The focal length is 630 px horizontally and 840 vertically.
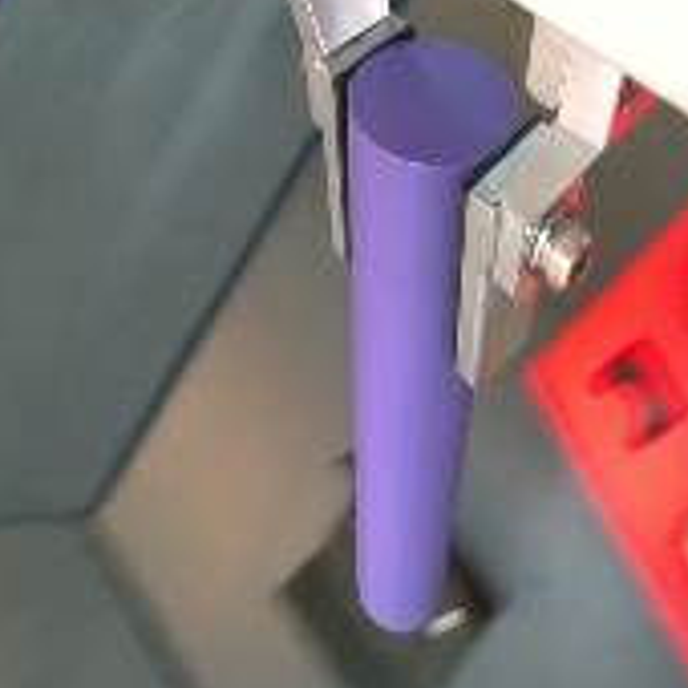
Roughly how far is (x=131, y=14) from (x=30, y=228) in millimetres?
139

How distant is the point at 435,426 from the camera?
15.4cm

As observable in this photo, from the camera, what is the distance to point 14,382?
519 millimetres

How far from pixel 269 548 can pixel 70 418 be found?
0.185 m

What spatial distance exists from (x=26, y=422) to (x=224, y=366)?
164 millimetres

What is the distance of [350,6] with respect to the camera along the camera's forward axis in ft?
0.444

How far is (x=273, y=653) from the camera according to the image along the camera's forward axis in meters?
0.484

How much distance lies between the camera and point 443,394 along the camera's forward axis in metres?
0.149

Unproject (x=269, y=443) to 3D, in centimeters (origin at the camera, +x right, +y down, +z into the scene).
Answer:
(-5.8, 5.9, 50.1)

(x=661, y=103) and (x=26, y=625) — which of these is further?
(x=26, y=625)

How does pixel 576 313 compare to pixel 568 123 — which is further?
pixel 576 313

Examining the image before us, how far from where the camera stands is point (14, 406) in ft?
1.719

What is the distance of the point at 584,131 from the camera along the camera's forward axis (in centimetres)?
10.5

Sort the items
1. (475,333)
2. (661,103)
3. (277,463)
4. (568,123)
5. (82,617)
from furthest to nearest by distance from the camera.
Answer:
(82,617), (277,463), (661,103), (475,333), (568,123)

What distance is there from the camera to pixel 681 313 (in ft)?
1.136

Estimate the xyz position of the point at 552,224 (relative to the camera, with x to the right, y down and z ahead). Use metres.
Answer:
(0.034, -0.015, 0.103)

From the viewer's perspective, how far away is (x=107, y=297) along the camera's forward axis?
0.512 meters

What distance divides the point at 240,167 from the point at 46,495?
26.7 centimetres

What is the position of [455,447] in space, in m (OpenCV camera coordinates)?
(0.029, 0.020, 0.163)

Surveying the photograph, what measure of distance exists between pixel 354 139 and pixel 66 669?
1.629 feet

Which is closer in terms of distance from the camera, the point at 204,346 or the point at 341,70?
the point at 341,70

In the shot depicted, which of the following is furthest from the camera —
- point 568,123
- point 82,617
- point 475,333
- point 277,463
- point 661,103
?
point 82,617

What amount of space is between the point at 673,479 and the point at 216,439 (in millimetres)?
341
